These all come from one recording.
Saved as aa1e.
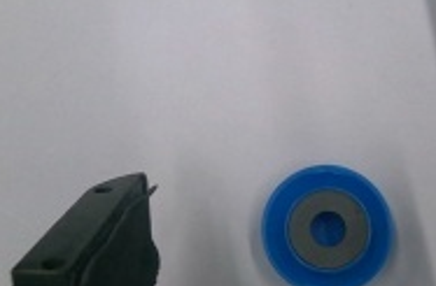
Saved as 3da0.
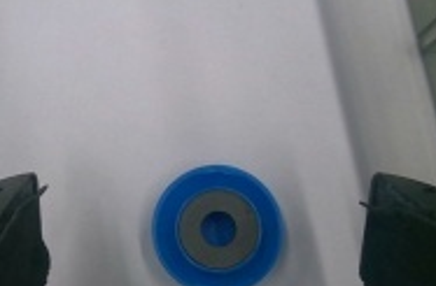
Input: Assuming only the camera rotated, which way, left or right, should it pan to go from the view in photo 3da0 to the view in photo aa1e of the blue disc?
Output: left
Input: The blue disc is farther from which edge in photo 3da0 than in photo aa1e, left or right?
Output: right
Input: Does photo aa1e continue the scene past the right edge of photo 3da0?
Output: no
